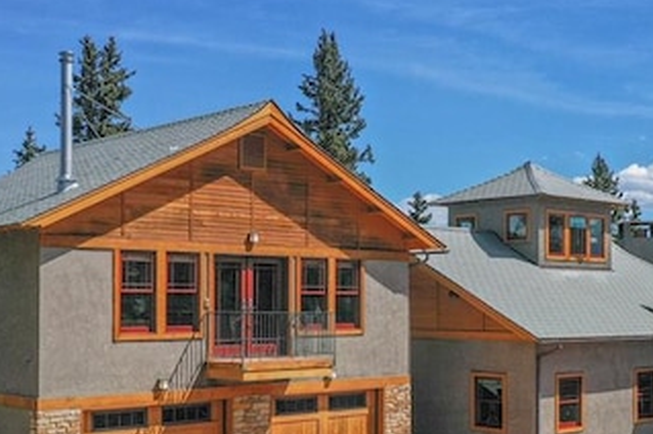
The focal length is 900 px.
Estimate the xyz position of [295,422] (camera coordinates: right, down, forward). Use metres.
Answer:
(-0.64, 4.29, 18.65)

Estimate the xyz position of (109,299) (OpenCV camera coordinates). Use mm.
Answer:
(-3794, 1476, 16151)

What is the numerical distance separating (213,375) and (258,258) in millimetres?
2580

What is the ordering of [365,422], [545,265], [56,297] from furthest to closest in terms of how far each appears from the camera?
[545,265], [365,422], [56,297]

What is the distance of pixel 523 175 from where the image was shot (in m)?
26.1

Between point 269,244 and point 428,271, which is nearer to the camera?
point 269,244

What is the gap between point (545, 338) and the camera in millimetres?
19303

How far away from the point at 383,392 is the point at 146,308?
592cm

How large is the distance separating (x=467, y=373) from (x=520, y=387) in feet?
5.35

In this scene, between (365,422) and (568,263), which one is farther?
(568,263)

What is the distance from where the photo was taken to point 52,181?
19802mm

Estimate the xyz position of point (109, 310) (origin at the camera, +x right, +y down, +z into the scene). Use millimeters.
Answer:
(-3796, 1656, 16144)

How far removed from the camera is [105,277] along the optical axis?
16.2 m

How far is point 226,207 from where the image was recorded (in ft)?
58.2

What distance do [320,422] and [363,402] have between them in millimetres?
1238

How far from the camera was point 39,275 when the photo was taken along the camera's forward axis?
15540 millimetres

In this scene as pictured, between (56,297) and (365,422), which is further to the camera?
(365,422)

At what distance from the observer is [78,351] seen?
1575 centimetres

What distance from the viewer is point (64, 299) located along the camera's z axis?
51.5 feet

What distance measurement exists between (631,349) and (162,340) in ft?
38.6

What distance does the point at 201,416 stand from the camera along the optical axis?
17269 mm

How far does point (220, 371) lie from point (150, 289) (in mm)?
1985

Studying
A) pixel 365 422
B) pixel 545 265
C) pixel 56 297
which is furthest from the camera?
pixel 545 265
